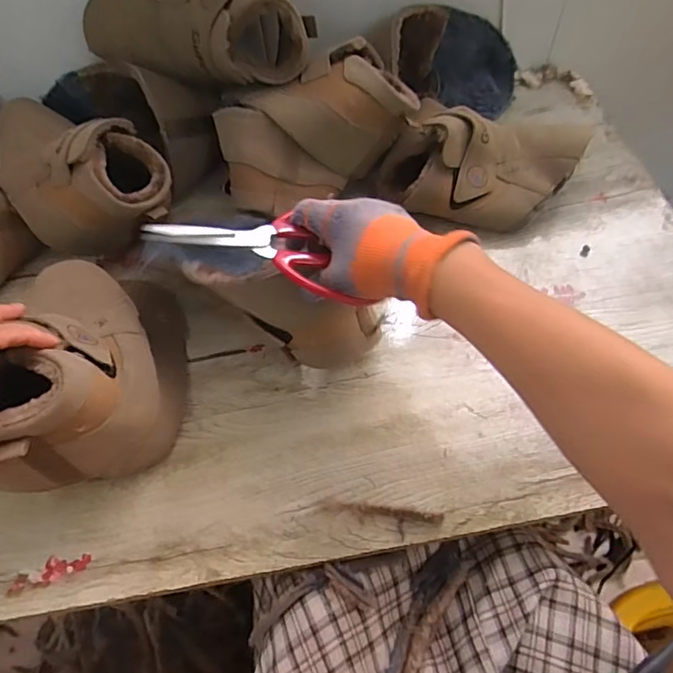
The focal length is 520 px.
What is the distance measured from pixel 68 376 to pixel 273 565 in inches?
8.88

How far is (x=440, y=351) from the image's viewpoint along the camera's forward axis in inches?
21.07

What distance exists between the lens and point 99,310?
1.604 ft

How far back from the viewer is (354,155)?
59.2cm

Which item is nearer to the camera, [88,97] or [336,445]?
[336,445]

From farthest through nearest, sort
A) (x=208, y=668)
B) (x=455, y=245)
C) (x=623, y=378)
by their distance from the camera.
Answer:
1. (x=208, y=668)
2. (x=455, y=245)
3. (x=623, y=378)

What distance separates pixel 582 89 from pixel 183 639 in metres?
0.922

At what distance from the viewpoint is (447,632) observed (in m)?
0.461

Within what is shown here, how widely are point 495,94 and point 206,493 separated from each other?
65.0 centimetres

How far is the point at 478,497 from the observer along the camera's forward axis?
0.458m

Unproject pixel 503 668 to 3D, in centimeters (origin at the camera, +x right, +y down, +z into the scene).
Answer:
(13.6, 27.0, 42.9)

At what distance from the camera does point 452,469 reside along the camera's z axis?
1.549 ft

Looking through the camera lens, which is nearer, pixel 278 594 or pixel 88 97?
pixel 278 594

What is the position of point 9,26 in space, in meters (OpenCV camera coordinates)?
(-0.408, -0.387, 0.645)

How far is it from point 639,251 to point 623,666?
411 millimetres

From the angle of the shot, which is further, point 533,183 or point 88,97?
point 88,97

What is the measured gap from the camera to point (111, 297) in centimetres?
51.4

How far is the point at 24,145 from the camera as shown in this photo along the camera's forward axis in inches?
24.84

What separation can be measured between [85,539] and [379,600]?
26.0cm

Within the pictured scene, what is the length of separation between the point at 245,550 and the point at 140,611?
13.82 inches

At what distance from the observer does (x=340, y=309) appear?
461 millimetres

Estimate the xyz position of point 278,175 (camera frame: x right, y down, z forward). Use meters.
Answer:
(-0.065, -0.182, 0.587)

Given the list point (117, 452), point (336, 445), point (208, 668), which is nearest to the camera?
point (117, 452)
